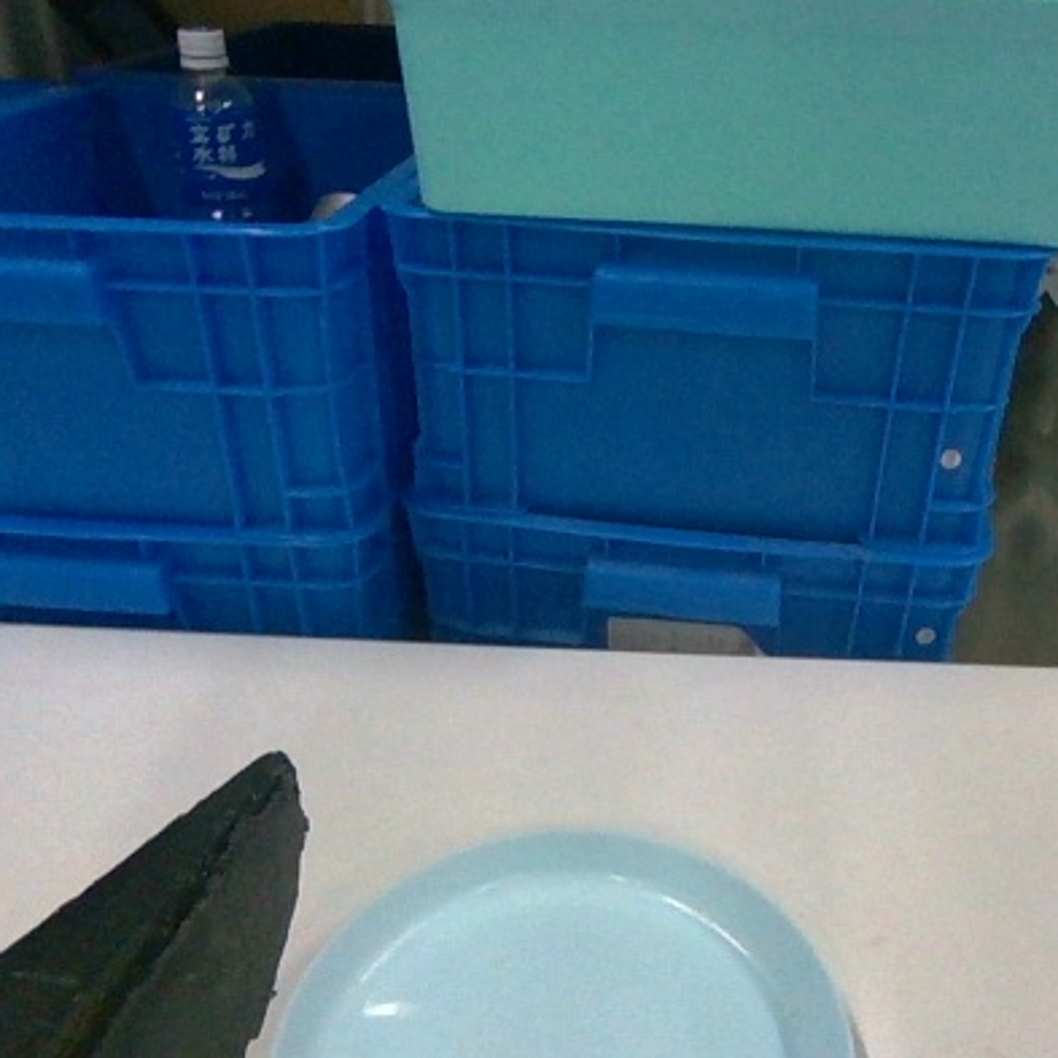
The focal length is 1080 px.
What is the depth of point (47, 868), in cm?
42.5
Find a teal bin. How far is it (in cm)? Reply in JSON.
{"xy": [752, 98], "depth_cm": 45.7}
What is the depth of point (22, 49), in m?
1.319
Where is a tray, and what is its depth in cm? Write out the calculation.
Location: (569, 1029)
Opposite edges: (289, 1004), (841, 1004)
Size in the image = 841 - 289 = 552 px
True size ≈ 18.7 cm
Depth = focal length × true size / size in the image = 1080 × 18.7 / 552 = 36.6 cm
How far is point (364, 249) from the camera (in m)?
0.504
